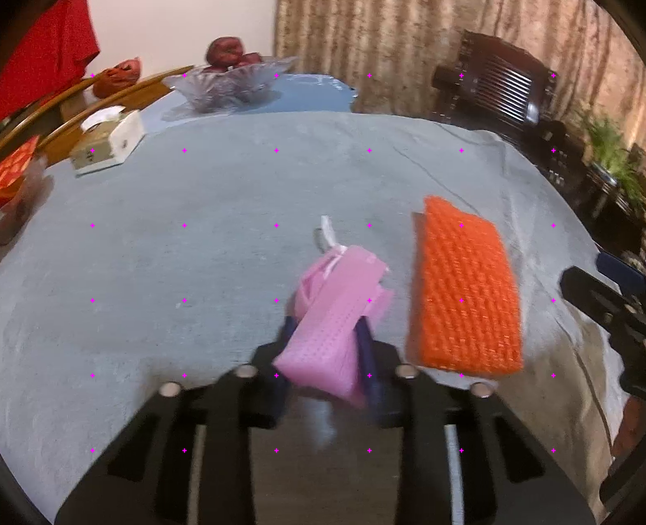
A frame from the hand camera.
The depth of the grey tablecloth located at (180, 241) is 0.162 m.
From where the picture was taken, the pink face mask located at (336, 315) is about 0.097 m away.
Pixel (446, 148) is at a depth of 0.277 m.
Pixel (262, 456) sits 0.084 m from the camera.
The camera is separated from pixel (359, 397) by 0.089 m.
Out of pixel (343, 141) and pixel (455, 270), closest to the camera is pixel (455, 270).
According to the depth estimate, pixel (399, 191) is 0.211 m from the camera.
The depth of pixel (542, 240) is 0.188 m.
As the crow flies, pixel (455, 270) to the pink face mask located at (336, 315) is 0.083 m.
